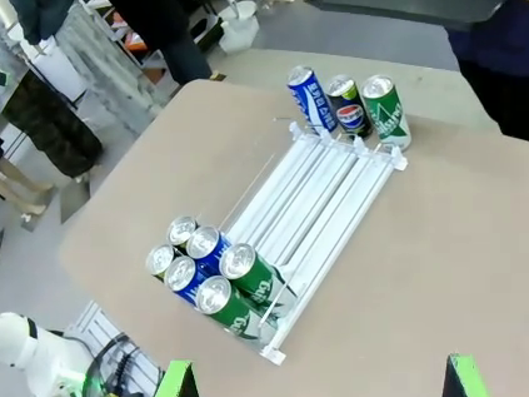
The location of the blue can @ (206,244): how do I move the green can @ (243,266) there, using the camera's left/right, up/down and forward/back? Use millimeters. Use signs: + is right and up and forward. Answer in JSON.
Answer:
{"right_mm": -58, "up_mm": 24, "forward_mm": 42}
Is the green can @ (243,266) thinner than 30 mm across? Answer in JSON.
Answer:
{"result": false}
